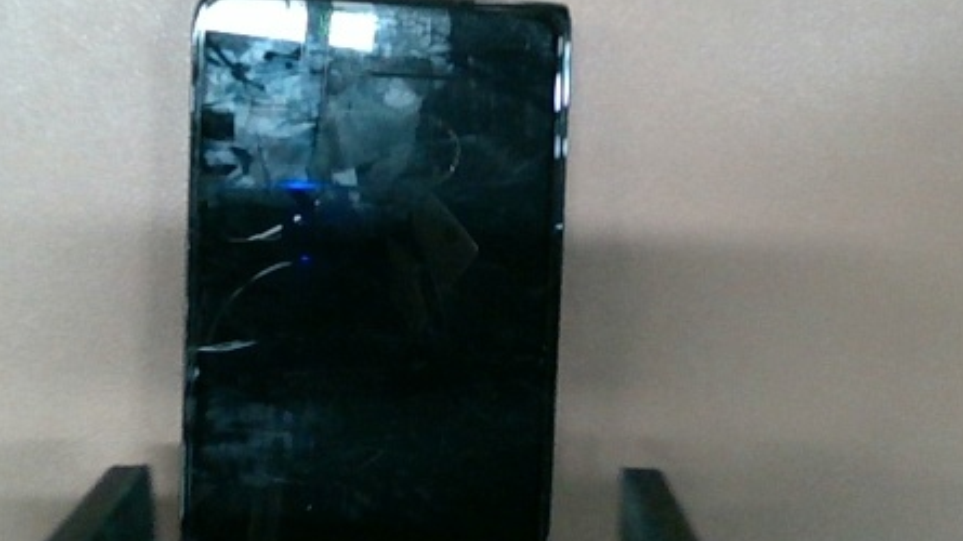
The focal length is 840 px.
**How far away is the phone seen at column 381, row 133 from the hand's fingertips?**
7.2 cm

